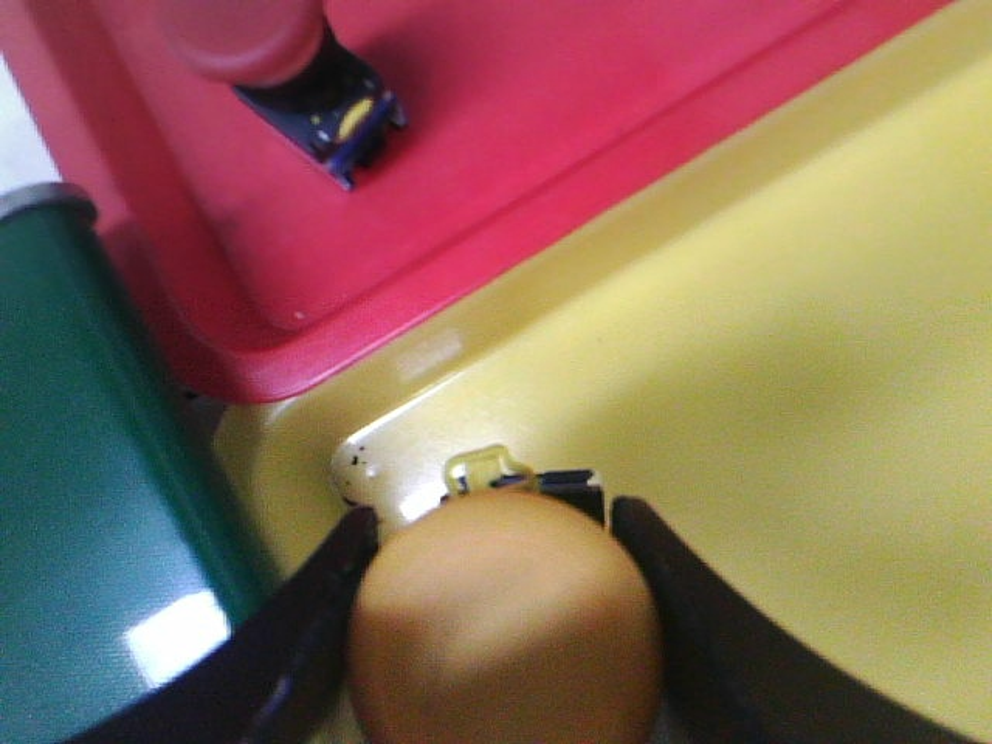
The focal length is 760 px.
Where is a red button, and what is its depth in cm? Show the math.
Pixel: (239, 42)
Endpoints: (174, 43), (318, 43)
Apparent size = 318 - 174 = 144 px
Actual size ~ 3.2 cm
Distance = focal length * actual size / apparent size = 760 * 3.2 / 144 = 16.9 cm
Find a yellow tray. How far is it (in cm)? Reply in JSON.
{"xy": [755, 344], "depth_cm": 22.2}
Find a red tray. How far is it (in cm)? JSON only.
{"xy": [549, 107], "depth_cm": 23.7}
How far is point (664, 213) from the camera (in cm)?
21.4
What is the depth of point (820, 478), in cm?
21.6
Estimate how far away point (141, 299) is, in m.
0.21
